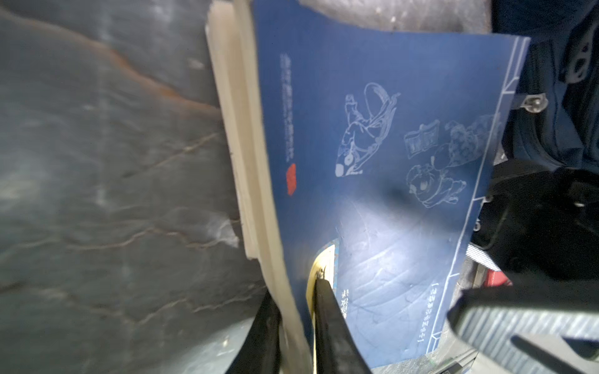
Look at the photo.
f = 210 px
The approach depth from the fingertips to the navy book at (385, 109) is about 2.9 centimeters.
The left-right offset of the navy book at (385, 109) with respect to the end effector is 3.7 centimeters right.
